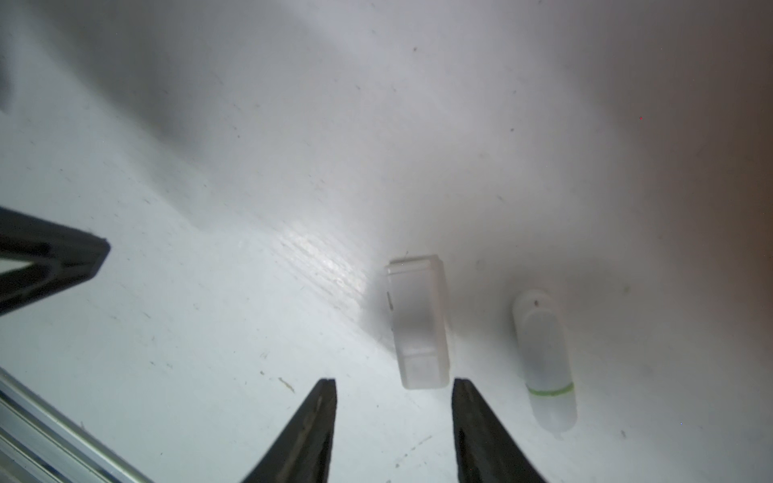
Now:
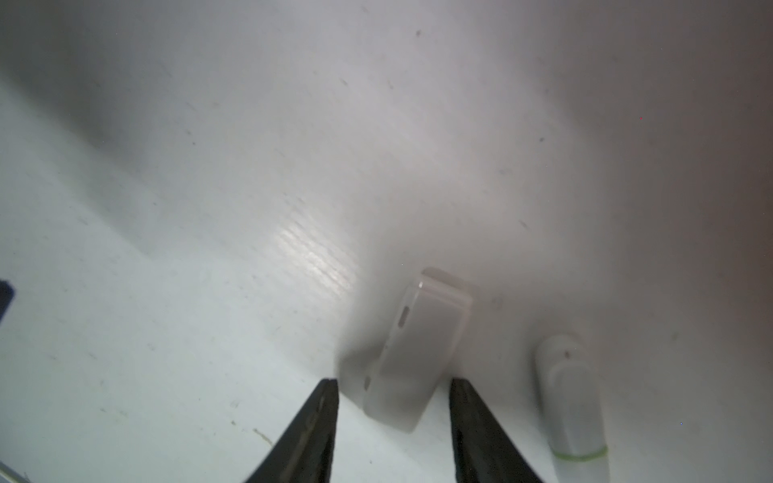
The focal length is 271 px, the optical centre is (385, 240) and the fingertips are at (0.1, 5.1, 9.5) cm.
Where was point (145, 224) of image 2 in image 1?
[197, 203]
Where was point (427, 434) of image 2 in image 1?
[423, 388]
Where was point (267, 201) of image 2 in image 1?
[295, 182]
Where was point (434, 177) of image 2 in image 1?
[429, 161]
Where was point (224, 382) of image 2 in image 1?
[255, 336]
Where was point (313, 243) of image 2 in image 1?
[331, 217]
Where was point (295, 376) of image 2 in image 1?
[315, 329]
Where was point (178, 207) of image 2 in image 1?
[224, 188]
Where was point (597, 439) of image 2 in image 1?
[564, 377]
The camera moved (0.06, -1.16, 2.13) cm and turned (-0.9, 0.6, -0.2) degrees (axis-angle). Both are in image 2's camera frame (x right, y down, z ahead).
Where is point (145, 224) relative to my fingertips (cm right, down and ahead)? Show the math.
Match in image 1: (197, 203)
Lens distortion: small
Corrected for the turn = (197, 203) rotated by (0.9, -0.6, 0.2) degrees = (192, 198)
Shift in x = 192 − 145 = 47 px
Pixels from centre = 192 − 385 = -193 px
Depth = (focal length × move right − pixels from centre × move ahead) ÷ shift = (271 × 0.06 − (-193) × 2.13) ÷ 47 = (16.26 − (-411.09)) ÷ 47 = 427.35 ÷ 47 = 9.1 cm
Right of the camera = (x − centre x) × depth ÷ focal length = (145 − 385) × 9.1 ÷ 271 = -8.1 cm
Down from the camera = (y − centre y) × depth ÷ focal length = (224 − 240) × 9.1 ÷ 271 = -0.5 cm
From the fingertips = (right, down, depth) − fingertips = (-8.1, -0.5, 9.1) − (0.1, 5.1, 9.5) = (-8.2, -5.6, -0.4) cm
Would the fingertips close on that exact spot? no
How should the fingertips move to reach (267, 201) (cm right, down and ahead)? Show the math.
Match in image 1: (295, 182)
Lens distortion: small
Corrected for the turn = (295, 182) rotated by (0.9, -0.6, 0.2) degrees = (292, 177)
Shift in x = 292 − 267 = 25 px
Pixels from centre = 292 − 385 = -93 px
Depth = (focal length × move right − pixels from centre × move ahead) ÷ shift = (271 × 0.06 − (-93) × 2.13) ÷ 25 = (16.26 − (-198.09)) ÷ 25 = 214.35 ÷ 25 = 8.6 cm
Right of the camera = (x − centre x) × depth ÷ focal length = (267 − 385) × 8.6 ÷ 271 = -3.7 cm
Down from the camera = (y − centre y) × depth ÷ focal length = (201 − 240) × 8.6 ÷ 271 = -1.2 cm
From the fingertips = (right, down, depth) − fingertips = (-3.7, -1.2, 8.6) − (0.1, 5.1, 9.5) = (-3.8, -6.3, -0.9) cm
Would the fingertips close on that exact spot? no
